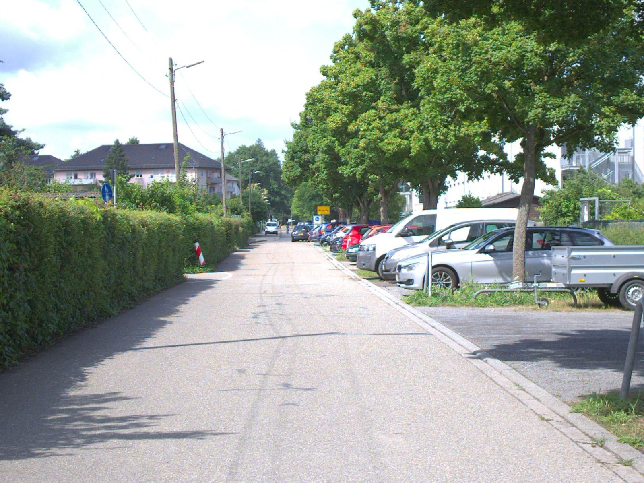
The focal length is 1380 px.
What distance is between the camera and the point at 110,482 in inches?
313

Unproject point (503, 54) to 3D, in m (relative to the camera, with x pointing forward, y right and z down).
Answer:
(23.46, 3.07, -3.15)

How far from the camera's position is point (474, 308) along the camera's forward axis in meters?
24.2

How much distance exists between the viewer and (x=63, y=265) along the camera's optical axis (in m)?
15.5

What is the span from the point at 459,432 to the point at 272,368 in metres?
4.33

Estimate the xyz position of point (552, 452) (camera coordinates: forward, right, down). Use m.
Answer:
(9.13, 1.52, 1.38)

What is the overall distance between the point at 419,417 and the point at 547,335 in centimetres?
788

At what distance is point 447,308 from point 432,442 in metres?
15.0

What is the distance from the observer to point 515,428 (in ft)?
33.4

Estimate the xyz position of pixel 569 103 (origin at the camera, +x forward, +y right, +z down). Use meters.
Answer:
(23.47, 4.20, -2.32)

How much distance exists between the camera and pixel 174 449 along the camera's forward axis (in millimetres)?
8949

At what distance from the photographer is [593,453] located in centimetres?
912

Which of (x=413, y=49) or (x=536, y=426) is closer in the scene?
(x=536, y=426)

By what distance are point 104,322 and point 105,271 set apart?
0.91 metres

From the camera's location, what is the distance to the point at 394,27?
38.0 metres

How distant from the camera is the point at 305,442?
9.42 m

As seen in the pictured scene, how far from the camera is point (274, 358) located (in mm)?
14881

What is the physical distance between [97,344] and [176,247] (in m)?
14.5

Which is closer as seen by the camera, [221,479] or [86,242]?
[221,479]

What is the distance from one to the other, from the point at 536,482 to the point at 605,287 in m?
15.5

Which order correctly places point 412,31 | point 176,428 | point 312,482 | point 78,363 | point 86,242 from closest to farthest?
point 312,482 < point 176,428 < point 78,363 < point 86,242 < point 412,31

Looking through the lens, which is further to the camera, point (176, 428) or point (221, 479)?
point (176, 428)

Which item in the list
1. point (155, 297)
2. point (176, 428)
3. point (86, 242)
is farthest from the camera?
point (155, 297)
